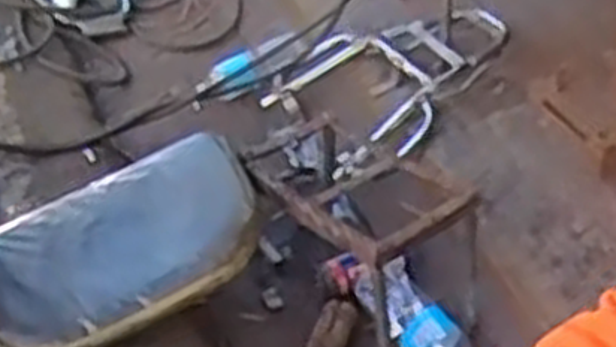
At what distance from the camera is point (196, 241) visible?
6.325ft

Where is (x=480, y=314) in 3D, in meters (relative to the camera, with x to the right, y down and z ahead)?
(0.289, 0.236, 2.007)

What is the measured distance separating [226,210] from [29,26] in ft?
3.402

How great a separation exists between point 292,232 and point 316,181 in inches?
6.56

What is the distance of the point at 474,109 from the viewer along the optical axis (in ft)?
7.691

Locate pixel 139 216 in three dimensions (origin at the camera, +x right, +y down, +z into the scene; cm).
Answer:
(-28.0, 7.1, 196.9)

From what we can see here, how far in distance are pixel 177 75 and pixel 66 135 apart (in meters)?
0.382

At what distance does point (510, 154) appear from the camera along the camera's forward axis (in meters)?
2.212

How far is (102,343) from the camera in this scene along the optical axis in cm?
186.3

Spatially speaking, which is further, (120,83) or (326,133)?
(120,83)

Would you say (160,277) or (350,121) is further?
(350,121)

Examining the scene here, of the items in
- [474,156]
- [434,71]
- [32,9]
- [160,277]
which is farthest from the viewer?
[32,9]

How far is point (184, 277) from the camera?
6.195 feet

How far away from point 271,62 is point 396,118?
0.377m

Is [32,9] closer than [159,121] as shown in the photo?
No

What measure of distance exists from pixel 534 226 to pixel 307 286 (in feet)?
1.370

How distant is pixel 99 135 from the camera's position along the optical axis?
97.48 inches

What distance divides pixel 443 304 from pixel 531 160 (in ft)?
1.131

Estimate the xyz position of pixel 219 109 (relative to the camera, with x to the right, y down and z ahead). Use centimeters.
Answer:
(-18.9, -13.5, 250.6)

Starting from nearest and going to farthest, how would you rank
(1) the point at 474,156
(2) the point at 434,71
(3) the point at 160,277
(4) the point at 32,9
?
(3) the point at 160,277, (1) the point at 474,156, (2) the point at 434,71, (4) the point at 32,9

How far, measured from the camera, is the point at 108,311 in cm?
188.8

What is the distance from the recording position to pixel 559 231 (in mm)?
2081

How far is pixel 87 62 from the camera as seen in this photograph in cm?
270.8
